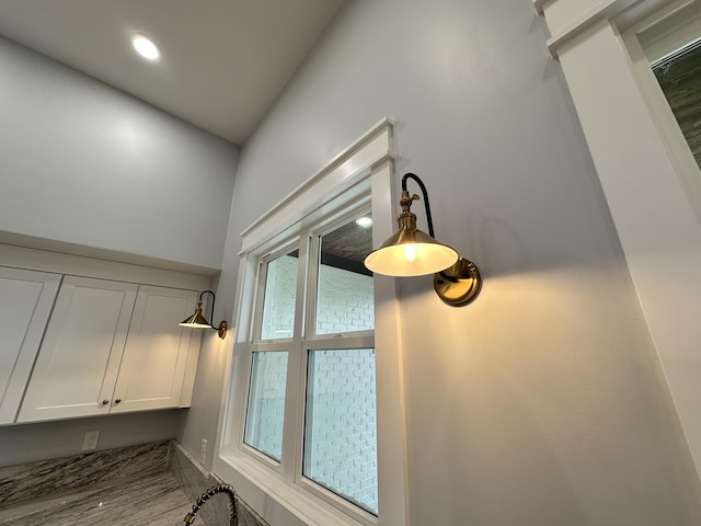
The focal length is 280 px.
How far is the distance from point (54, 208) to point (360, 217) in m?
1.85

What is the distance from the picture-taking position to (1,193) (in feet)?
5.07

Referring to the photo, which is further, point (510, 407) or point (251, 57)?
point (251, 57)

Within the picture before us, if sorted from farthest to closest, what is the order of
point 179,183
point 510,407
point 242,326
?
point 179,183 > point 242,326 > point 510,407

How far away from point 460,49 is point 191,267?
215cm

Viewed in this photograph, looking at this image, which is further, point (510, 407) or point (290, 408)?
point (290, 408)

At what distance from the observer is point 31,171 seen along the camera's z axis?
5.38 feet

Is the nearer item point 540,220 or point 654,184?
point 654,184

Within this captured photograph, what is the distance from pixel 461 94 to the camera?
83 cm

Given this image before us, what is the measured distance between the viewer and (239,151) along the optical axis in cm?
255

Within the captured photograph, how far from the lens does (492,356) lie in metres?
0.61

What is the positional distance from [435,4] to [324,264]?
3.63 ft

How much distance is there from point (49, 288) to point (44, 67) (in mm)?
1416

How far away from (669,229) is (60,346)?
8.89 ft

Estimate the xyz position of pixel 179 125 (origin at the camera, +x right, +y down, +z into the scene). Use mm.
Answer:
(-1377, -1104, 2264)

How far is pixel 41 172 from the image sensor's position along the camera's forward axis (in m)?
1.66

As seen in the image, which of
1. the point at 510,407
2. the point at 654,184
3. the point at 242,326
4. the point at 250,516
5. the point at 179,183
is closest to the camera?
the point at 654,184

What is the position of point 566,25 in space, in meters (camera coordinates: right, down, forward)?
(0.47, -0.52, 0.61)

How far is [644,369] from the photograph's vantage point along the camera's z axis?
0.45 metres

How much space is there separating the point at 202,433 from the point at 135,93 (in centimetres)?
245

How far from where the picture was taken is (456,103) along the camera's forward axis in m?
0.84

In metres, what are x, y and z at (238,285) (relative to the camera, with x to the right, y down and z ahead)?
(-0.74, 0.15, 1.86)

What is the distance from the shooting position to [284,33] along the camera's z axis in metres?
1.66
